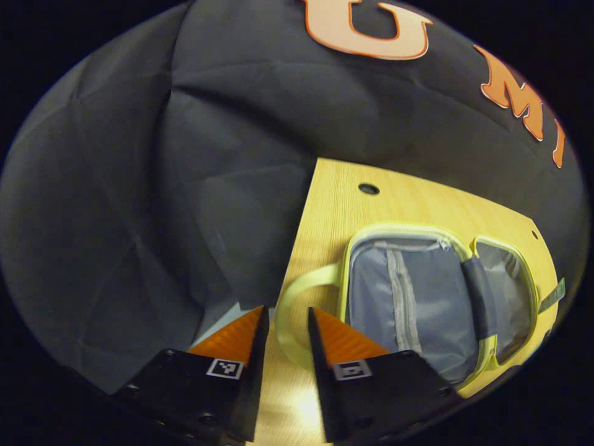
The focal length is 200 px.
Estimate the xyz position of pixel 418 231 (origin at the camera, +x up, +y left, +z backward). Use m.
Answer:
(-0.015, -0.184, -0.256)

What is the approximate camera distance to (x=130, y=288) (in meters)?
0.330

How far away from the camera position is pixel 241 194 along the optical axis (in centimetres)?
52.9

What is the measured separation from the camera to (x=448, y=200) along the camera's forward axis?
448mm

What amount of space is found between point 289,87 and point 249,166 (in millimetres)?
266

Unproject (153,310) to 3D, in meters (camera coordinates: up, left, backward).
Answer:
(-0.290, 0.417, -0.403)

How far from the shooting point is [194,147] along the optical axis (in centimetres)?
41.8

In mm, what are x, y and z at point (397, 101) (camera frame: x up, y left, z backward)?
(335, -248, -342)

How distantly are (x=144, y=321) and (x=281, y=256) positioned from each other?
1.746ft

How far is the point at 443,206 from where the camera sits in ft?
1.394

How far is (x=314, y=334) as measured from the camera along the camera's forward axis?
0.102 meters

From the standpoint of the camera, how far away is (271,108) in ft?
1.346

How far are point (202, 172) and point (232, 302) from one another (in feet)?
1.891

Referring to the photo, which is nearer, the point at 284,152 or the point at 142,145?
the point at 142,145

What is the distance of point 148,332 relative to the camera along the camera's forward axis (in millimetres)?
369

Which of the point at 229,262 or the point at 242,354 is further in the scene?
the point at 229,262

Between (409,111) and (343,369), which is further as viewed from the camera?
(409,111)

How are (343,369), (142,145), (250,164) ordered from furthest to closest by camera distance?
(250,164) > (142,145) > (343,369)

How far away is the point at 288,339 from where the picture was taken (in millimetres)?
169

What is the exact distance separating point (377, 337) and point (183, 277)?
59.0 cm

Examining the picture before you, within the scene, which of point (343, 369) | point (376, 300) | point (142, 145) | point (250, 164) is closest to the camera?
point (343, 369)

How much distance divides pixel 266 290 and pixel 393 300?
0.631m

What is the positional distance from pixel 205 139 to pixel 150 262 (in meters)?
0.396
